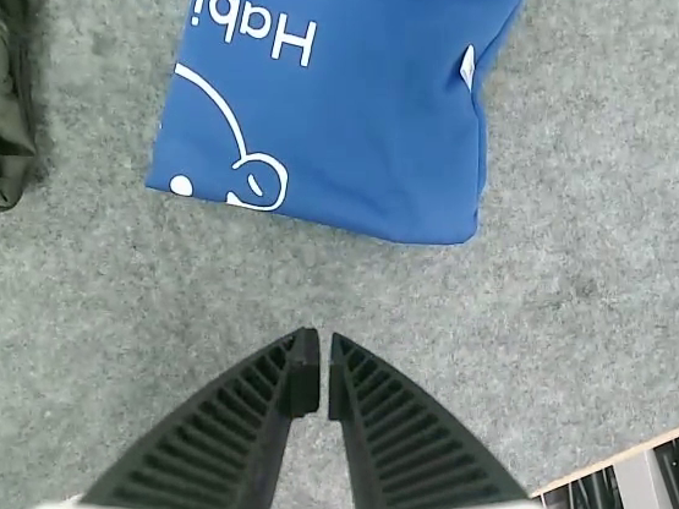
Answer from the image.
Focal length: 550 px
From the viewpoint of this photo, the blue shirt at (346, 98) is 25.1 cm away.
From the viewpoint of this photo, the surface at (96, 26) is 25.0 cm away.
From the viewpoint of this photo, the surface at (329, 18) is 24.7 cm away.
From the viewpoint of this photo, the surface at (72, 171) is 25.5 cm away.
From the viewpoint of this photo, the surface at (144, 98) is 25.7 cm away.
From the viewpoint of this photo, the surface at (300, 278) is 27.7 cm away.
